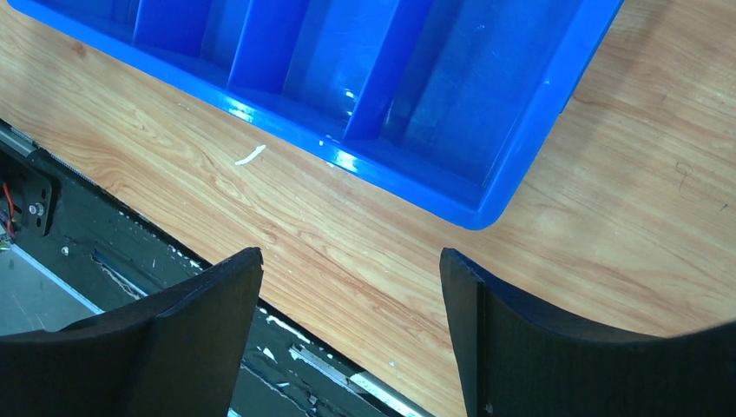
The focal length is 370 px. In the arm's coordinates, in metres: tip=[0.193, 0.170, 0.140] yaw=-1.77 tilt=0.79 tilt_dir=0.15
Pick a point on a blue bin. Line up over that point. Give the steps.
Blue bin: pixel (415, 89)
Where the gripper would land: (414, 210)
Error right in the image ≈ 0.001 m
Error up in the image ≈ 0.083 m
Image right, in the arm's axes = (cos(yaw), sin(yaw)) = (cos(-1.77), sin(-1.77)) = (-0.198, -0.980)
Image up, in the arm's axes = (-sin(yaw), cos(yaw)) = (0.980, -0.198)
Move = error right × image right + error up × image up = 0.001 × (-0.198, -0.980) + 0.083 × (0.980, -0.198) = (0.081, -0.017) m
New position = tip + move = (0.193, 0.170) + (0.081, -0.017) = (0.274, 0.153) m
Length of the move = √(0.081² + (-0.017)²) = 0.083 m
Lined up before moving (within 0.02 m)? 0.083 ≥ 0.02, so no
